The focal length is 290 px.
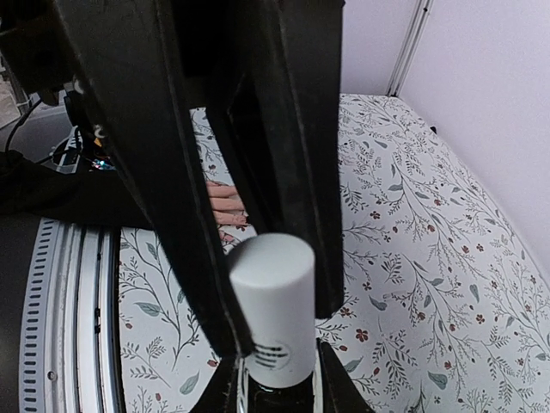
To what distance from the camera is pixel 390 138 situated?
0.61 m

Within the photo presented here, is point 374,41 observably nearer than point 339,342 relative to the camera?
No

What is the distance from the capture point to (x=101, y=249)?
34.7cm

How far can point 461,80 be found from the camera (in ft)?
1.86

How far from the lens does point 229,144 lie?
84 millimetres

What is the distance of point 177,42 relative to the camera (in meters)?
0.04

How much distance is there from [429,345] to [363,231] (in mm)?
191

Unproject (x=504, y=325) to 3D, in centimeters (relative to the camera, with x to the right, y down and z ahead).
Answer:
(35.1, 18.6, 32.9)

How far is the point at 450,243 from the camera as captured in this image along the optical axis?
0.42m

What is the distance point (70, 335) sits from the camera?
25.9 centimetres

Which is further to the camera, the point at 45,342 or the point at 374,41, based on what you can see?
the point at 374,41

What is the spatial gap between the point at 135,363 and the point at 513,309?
54.7cm

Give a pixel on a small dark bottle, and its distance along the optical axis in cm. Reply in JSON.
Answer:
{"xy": [260, 398], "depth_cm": 5.8}

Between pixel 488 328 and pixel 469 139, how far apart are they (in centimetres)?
44.8

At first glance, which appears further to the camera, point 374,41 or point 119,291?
point 374,41

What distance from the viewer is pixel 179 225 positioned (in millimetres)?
41

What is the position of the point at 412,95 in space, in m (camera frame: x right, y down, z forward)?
(0.395, -0.317, 0.749)

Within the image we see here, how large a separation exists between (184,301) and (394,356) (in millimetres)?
257
